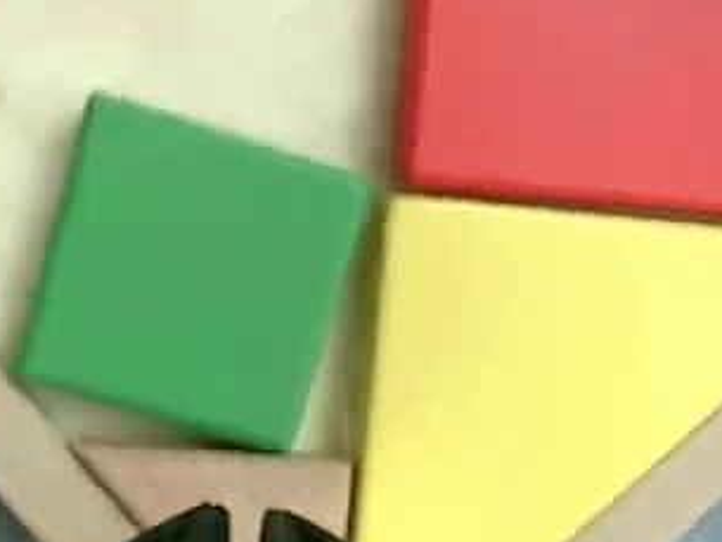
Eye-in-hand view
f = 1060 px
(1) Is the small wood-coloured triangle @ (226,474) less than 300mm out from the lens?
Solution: yep
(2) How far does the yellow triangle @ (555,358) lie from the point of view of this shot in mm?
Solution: 140mm
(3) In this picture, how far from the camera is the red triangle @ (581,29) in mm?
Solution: 139mm
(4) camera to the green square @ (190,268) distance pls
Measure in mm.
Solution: 130mm
